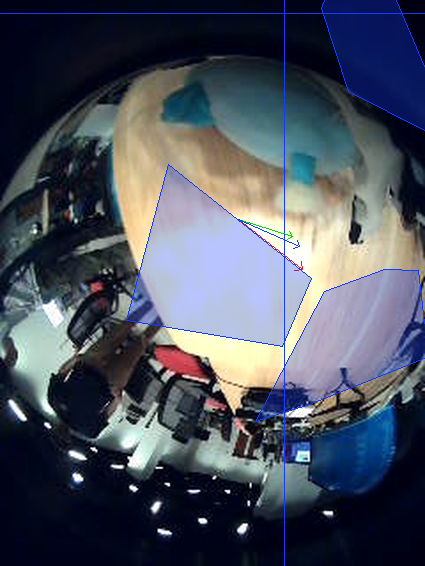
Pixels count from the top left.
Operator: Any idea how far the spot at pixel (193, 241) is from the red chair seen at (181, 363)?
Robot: 1050 mm
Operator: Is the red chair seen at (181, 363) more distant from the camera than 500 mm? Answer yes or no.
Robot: yes
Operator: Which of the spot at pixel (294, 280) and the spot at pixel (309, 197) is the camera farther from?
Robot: the spot at pixel (294, 280)
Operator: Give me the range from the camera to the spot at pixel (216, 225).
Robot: 116 mm
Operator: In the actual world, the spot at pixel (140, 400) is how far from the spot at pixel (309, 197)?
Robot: 2507 mm
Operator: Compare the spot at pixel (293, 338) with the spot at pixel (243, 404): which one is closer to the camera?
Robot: the spot at pixel (293, 338)
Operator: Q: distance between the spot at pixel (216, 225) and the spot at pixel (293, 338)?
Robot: 167 mm
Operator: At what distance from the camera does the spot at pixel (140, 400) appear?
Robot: 1358 mm
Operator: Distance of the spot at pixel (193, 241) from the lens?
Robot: 131 mm
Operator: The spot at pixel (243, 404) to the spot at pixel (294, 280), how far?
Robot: 510 mm
